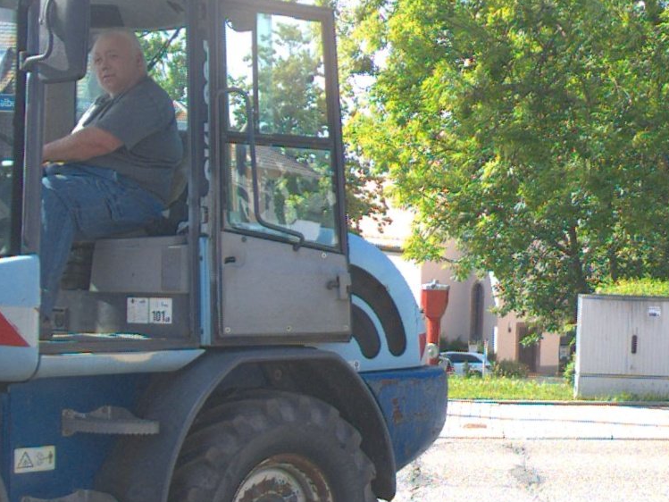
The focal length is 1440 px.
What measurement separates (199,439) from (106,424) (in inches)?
15.1

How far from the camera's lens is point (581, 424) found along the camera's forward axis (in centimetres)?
1371

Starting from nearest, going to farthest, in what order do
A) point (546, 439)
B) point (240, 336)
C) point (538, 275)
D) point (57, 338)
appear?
point (57, 338)
point (240, 336)
point (546, 439)
point (538, 275)

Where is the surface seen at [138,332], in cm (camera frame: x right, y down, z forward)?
(-80, 32, 610)

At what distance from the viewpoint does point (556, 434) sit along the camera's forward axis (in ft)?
43.2

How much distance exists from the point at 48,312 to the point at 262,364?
33.2 inches

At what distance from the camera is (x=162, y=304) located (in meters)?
6.02

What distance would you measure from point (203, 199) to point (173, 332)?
0.65 meters

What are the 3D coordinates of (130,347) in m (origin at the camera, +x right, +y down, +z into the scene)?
(-0.78, 0.36, 5.76)

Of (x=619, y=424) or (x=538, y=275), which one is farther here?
(x=538, y=275)

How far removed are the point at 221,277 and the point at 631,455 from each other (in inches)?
263

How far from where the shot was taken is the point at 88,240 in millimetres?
5901

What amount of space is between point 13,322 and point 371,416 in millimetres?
1496

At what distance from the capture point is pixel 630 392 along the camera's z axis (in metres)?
15.7

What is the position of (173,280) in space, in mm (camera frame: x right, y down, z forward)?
(-649, 120, 6040)

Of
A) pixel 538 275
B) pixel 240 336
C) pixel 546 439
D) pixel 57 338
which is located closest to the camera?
pixel 57 338

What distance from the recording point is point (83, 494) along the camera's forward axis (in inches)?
230

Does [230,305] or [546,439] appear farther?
[546,439]

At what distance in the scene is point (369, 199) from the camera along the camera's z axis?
6.18 metres

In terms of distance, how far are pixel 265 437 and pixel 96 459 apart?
0.66 metres

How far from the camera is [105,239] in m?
5.98

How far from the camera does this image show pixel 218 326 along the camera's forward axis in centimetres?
602
